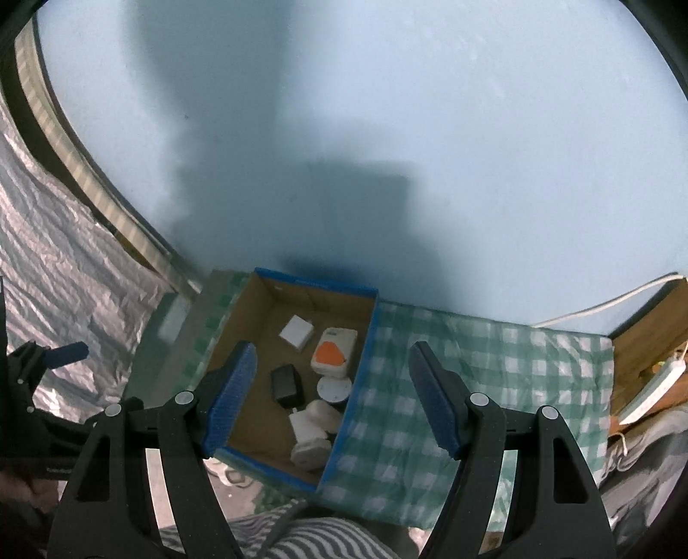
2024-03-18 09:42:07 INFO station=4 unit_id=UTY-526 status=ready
For a two-finger grasp, how wide is the white square adapter at (297, 333)? -> Somewhere near 5.2 cm.
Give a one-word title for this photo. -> Tabletop
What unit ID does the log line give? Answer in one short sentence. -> The unit ID is UTY-526.
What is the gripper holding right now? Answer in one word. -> Nothing
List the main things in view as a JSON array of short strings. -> ["blue wall", "green checked cloth", "cardboard box with blue edges", "small white items", "black adapter-like item", "white device with an orange patch", "white power strip", "white cable", "silvery sheet", "striped fabric", "black gripper arms with blue pads"]
